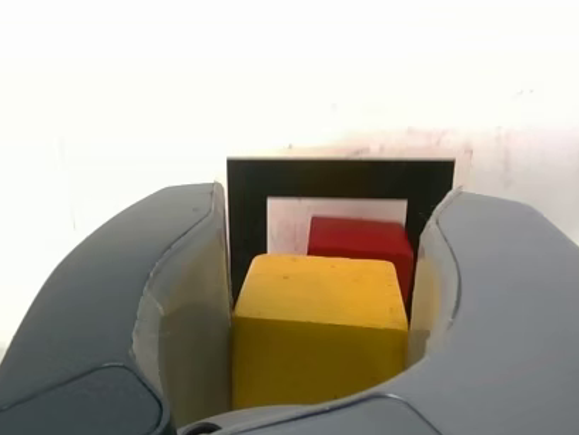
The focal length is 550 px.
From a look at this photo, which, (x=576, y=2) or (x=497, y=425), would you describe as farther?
(x=576, y=2)

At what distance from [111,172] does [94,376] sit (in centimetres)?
19.7

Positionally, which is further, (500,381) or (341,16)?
(341,16)

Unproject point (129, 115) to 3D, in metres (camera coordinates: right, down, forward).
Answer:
(-0.073, -0.046, 0.246)

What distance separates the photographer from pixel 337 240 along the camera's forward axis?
0.230 m

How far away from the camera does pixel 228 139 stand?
0.808 ft

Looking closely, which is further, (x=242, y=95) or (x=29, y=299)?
(x=29, y=299)

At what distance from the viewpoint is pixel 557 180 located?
24.3 cm

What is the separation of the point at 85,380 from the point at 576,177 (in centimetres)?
22.7

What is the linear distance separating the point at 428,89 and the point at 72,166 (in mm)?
162

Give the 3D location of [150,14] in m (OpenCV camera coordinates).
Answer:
(-0.059, -0.086, 0.232)

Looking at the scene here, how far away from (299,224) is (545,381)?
19.3 centimetres

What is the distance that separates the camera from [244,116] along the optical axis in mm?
243

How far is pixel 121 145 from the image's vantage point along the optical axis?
250 mm

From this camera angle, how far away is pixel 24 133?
25.1 cm

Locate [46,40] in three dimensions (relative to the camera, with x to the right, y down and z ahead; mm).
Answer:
(-109, -79, 238)

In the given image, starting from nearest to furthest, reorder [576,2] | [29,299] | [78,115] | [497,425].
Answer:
[497,425], [576,2], [78,115], [29,299]

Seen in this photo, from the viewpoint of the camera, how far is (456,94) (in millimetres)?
235

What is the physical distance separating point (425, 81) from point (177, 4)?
4.21 inches

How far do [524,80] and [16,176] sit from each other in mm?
230

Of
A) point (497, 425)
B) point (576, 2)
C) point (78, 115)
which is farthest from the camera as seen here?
point (78, 115)

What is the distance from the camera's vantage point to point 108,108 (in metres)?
0.245

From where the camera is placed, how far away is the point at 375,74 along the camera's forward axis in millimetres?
235
